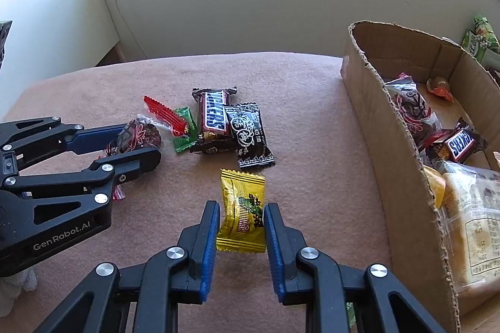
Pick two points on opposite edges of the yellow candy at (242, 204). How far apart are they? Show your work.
Real span ≈ 4.4 cm
Edge pixels: (240, 252), (245, 172)
Apparent span = √((245 − 240)² + (252 − 172)²) = 80 px
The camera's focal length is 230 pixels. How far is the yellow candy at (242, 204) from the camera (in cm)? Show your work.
Distance = focal length × real span / apparent span = 230 × 4.4 / 80 = 12.7 cm
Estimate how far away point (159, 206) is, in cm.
15.7
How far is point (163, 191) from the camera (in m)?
0.164
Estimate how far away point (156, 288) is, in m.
0.059
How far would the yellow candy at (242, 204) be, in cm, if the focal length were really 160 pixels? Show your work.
Distance = focal length × real span / apparent span = 160 × 4.4 / 80 = 8.8 cm
